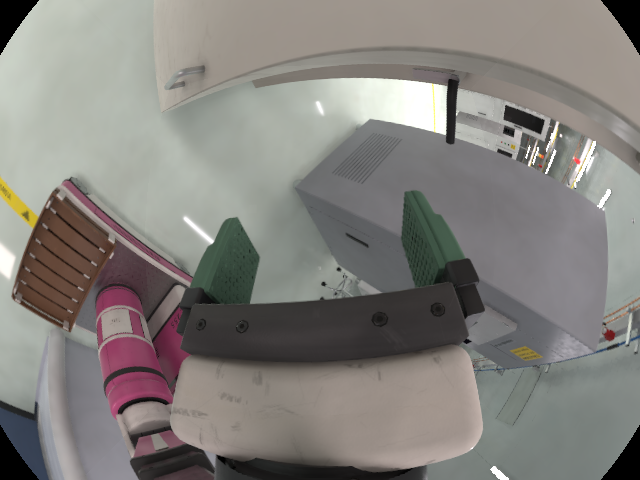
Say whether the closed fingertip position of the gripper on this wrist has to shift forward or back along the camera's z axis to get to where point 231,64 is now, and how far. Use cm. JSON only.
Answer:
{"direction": "forward", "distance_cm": 4.4}

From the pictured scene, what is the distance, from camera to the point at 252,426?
4.2 cm

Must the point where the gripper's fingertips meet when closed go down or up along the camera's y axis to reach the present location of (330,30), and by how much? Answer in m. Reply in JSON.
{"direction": "up", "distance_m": 0.120}

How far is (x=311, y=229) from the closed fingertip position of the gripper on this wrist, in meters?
1.72

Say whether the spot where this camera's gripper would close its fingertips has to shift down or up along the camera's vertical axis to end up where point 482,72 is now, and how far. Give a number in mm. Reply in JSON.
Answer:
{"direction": "up", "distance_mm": 86}

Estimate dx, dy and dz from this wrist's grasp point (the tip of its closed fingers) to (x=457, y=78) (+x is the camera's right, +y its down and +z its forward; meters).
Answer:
(0.264, -0.305, 0.161)

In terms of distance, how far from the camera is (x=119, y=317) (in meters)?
0.51

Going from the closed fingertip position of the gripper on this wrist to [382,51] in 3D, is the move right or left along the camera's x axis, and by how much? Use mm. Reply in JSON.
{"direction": "right", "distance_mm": 31}

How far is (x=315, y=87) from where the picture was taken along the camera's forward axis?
1.22 m

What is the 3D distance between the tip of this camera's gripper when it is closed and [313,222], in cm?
170.0

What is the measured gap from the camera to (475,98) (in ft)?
8.01

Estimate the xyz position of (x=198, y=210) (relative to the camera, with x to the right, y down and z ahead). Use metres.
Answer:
(-0.655, -0.159, 1.072)

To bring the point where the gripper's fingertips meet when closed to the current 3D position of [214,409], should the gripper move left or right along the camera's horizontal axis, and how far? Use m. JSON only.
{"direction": "left", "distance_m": 0.032}

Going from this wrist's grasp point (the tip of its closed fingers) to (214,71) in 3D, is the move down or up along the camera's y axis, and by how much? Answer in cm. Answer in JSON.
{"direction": "up", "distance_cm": 20.9}

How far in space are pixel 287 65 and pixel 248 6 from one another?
0.286 ft

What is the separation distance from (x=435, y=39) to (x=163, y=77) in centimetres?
74.5

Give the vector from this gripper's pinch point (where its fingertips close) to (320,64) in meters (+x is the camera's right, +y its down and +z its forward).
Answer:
(-0.001, -0.138, 0.013)

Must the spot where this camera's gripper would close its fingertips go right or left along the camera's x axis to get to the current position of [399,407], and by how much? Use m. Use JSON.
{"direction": "right", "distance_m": 0.017}

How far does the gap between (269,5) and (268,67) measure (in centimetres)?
6.0

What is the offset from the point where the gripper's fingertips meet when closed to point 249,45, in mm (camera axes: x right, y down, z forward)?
(-67, -173, 12)
